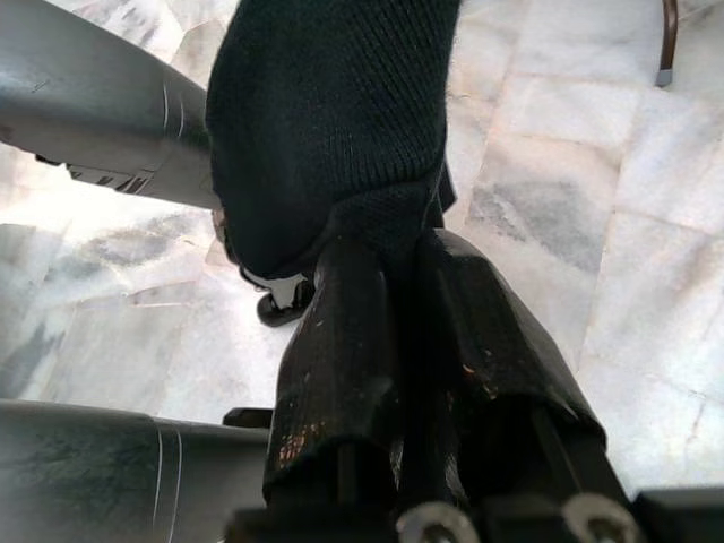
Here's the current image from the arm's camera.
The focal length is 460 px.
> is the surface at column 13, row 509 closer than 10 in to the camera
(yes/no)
Yes.
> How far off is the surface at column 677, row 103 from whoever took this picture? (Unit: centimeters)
The camera is 83.5 cm from the surface at column 677, row 103.
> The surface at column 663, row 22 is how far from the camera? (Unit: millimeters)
Approximately 890 mm.
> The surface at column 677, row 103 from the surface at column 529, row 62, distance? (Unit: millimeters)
278 mm or so.
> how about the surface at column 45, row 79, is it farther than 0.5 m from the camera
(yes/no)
No.
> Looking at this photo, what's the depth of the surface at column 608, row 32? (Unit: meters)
Somewhere near 0.903 m.
